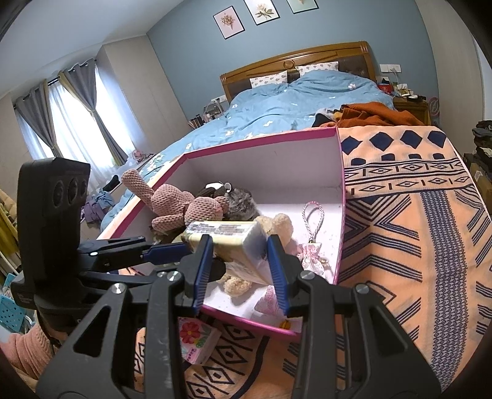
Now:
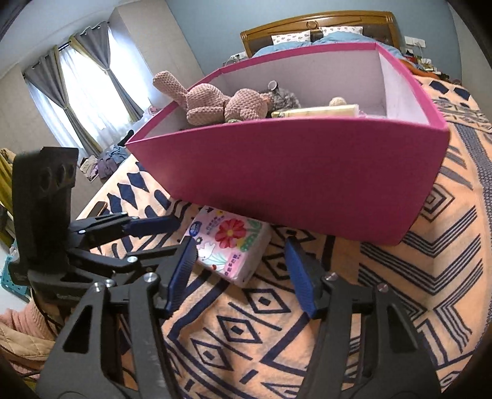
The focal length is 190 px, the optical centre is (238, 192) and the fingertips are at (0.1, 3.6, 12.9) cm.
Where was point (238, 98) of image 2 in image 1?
[194, 209]
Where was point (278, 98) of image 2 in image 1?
[232, 202]
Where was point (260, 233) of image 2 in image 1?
[209, 336]
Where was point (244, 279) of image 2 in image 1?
[201, 362]
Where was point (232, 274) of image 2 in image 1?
[191, 361]
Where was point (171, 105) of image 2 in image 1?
[139, 204]
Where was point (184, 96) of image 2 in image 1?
[150, 199]
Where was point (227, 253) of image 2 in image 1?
[188, 346]
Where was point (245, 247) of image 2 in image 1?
[199, 345]
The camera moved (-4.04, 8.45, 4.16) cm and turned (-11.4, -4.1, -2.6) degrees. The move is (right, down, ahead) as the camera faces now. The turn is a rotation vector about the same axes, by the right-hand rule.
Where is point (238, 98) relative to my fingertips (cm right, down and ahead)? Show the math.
Match in image 1: (194, 209)
Lens distortion: too large to triangulate
Depth by eye ≈ 20.9 cm
Right of the camera ≈ 0.0 cm
Down from the camera ≈ -11.5 cm
From the fingertips = (right, down, depth) − fingertips = (0.0, -11.5, 20.9) − (0.1, 3.6, 12.9) = (-0.1, -15.1, 8.0) cm
If I closed now, would that point be between the fingertips? no
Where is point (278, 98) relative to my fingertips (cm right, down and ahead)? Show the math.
Match in image 1: (232, 202)
Lens distortion: too large to triangulate
Depth by eye ≈ 22.2 cm
Right of the camera ≈ 5.2 cm
Down from the camera ≈ -12.4 cm
From the fingertips = (right, down, depth) − fingertips = (5.2, -12.4, 22.2) − (0.1, 3.6, 12.9) = (5.1, -16.0, 9.3) cm
If I closed now, would that point be between the fingertips? no
